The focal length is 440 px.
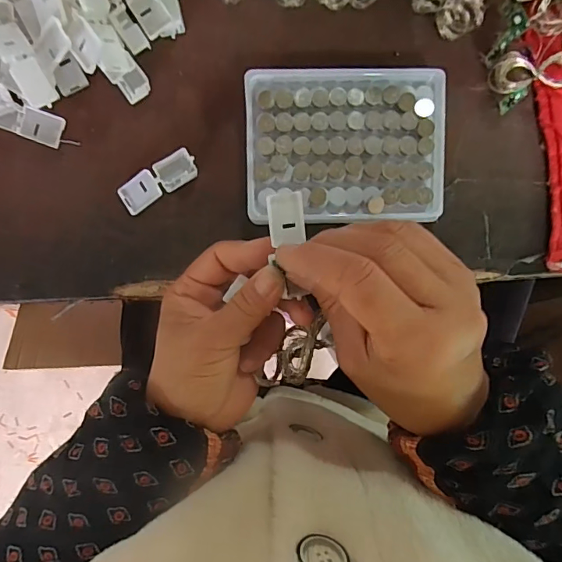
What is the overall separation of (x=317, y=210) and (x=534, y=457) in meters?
0.191

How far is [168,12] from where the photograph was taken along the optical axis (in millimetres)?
293

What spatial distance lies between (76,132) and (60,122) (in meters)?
0.013

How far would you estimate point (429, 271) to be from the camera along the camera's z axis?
19.8 centimetres

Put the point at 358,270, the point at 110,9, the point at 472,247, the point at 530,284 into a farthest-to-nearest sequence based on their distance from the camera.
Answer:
the point at 530,284, the point at 472,247, the point at 110,9, the point at 358,270

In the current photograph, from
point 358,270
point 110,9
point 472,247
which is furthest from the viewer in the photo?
point 472,247

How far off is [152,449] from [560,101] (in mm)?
350

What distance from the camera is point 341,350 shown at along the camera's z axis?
0.744ft

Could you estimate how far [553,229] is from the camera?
1.065 ft

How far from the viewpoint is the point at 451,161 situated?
32.3 centimetres

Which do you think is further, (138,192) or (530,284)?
(530,284)

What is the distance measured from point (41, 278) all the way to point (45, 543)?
17.2 cm

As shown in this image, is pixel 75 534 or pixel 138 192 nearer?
pixel 75 534

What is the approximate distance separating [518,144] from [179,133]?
0.237 meters

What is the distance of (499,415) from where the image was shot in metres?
0.218

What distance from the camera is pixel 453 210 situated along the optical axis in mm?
324

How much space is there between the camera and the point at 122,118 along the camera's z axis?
1.004 feet

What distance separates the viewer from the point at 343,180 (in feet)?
1.000

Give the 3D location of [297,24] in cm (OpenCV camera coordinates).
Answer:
(1.1, -17.3, 32.1)

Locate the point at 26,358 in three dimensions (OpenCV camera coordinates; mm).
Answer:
(-457, 141, 758)

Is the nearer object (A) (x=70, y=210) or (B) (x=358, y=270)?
(B) (x=358, y=270)

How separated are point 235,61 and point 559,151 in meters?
0.232

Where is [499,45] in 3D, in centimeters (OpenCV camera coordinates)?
(14.3, -15.3, 31.4)
